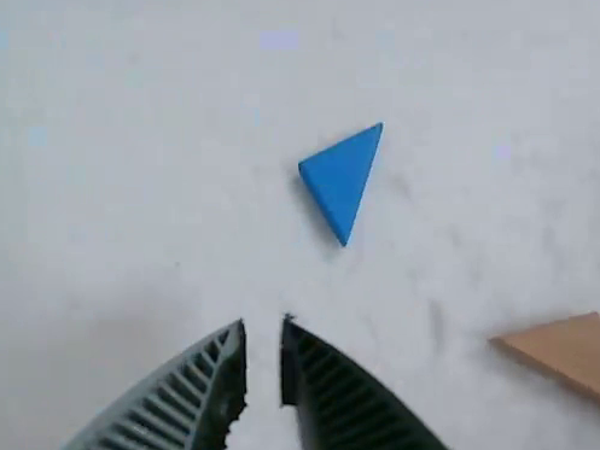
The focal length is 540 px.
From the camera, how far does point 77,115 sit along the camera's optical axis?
0.204 meters

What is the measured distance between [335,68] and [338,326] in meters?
0.097

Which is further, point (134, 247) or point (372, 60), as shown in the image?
point (372, 60)

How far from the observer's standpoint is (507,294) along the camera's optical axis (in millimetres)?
180

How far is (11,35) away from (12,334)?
0.119 m

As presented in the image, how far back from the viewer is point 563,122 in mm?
199

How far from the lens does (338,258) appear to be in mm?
185

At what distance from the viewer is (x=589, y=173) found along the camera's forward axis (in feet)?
0.631

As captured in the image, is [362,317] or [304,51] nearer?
[362,317]

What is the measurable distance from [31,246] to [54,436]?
0.065 m

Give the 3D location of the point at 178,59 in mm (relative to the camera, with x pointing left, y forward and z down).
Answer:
(47, 211, -63)

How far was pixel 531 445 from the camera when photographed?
0.165m

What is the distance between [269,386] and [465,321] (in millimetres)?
66

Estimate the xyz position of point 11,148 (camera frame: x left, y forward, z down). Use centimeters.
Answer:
(10.7, 20.1, -2.8)

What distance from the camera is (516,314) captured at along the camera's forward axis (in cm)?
17.8

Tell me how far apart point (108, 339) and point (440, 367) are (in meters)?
0.108

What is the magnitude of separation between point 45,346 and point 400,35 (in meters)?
0.170

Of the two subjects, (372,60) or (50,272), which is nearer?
(50,272)

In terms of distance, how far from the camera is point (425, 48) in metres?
0.209

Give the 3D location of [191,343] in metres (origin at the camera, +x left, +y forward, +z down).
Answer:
(0.036, 0.177, 0.039)

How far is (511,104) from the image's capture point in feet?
0.660
